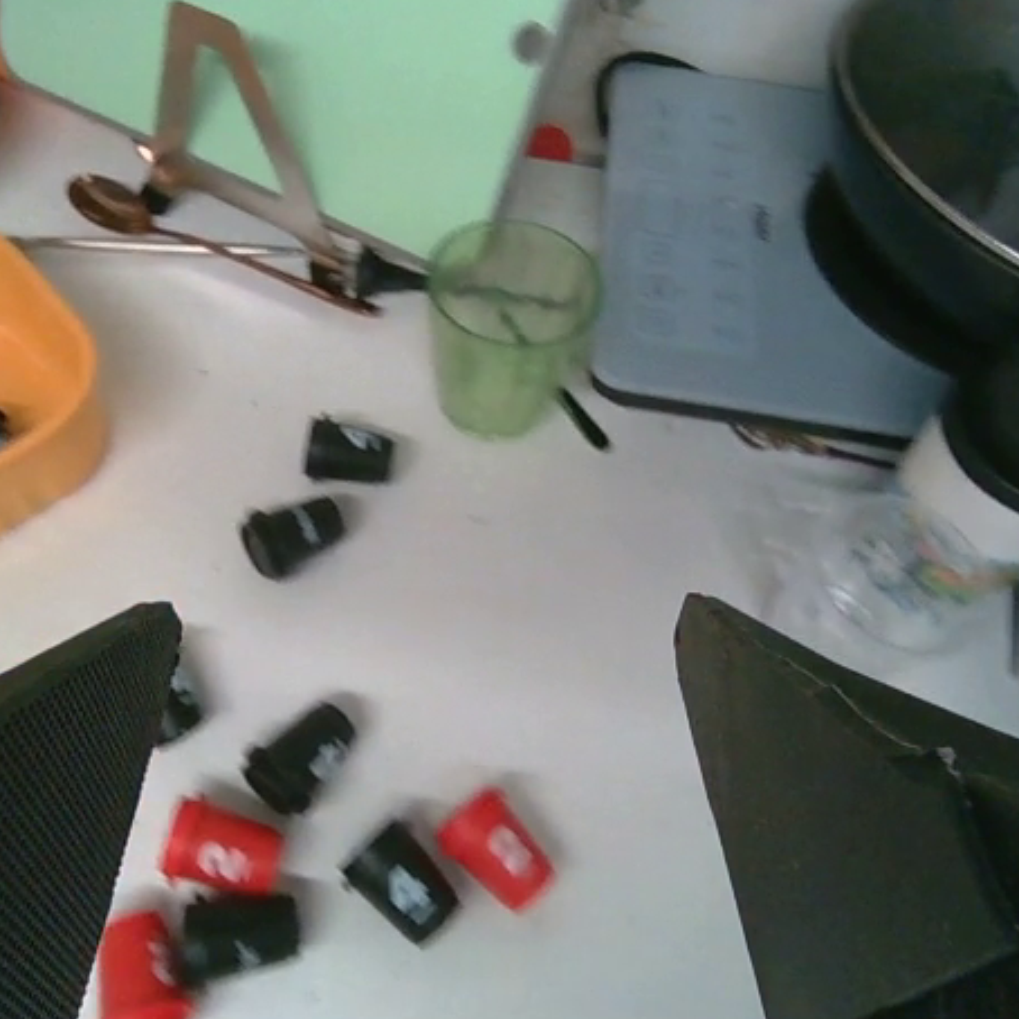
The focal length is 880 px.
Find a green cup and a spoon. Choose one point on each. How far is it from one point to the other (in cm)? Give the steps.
Green cup: pixel (512, 283), depth ≈ 45.4 cm
Spoon: pixel (102, 200), depth ≈ 53.1 cm
Gap across the image ≈ 25.2 cm
Depth gap = 53.1 - 45.4 = 7.7 cm
Distance = √(gap across the image² + depth gap²) = √(25.2² + 7.7²) = 26.4 cm
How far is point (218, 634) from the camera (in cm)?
41.1
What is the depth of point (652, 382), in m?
0.440
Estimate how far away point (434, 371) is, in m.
0.451
